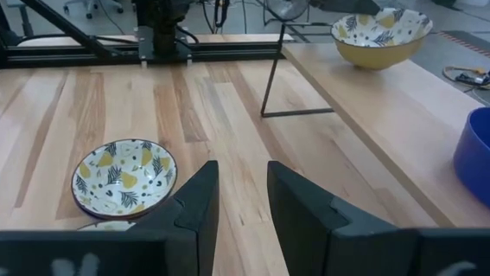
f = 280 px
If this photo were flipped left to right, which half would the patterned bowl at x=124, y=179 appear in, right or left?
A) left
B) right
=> B)
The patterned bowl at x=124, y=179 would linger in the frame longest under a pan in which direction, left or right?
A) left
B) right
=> A)
